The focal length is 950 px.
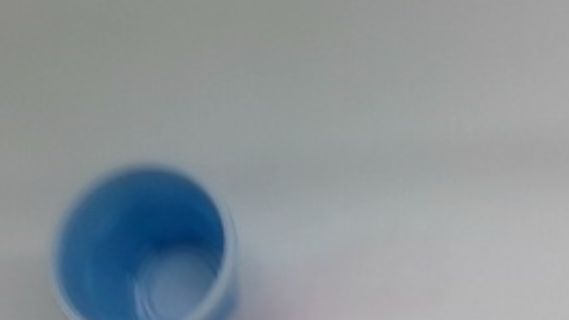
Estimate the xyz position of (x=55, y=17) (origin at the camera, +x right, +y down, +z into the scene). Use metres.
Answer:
(-0.121, -0.075, 0.497)

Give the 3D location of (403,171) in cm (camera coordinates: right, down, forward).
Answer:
(5.4, 0.5, 44.0)

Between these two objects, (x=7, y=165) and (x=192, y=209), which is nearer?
(x=192, y=209)

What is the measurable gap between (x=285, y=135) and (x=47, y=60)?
135mm

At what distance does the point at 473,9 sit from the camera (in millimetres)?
468

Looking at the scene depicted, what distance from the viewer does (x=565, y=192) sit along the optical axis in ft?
1.405

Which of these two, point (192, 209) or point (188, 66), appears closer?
point (192, 209)

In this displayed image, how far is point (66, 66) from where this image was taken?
485 millimetres

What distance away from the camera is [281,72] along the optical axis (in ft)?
1.532

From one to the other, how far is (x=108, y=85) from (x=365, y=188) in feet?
0.464

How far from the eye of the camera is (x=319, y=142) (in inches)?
17.74

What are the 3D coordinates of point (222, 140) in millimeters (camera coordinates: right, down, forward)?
(-30, -10, 457)

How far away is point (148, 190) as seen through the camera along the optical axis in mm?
383

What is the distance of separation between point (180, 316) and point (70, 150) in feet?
0.340

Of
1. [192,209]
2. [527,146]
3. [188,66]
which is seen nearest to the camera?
[192,209]

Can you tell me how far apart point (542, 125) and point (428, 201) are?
6.3cm

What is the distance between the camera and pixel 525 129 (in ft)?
1.447

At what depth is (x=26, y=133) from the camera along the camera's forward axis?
47.4 centimetres

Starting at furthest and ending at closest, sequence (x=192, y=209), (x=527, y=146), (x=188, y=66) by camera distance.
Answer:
1. (x=188, y=66)
2. (x=527, y=146)
3. (x=192, y=209)

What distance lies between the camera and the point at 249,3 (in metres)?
0.484

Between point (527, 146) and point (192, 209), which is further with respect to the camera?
point (527, 146)

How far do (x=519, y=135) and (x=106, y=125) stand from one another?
197 mm

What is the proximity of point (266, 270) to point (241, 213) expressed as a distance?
0.030 m
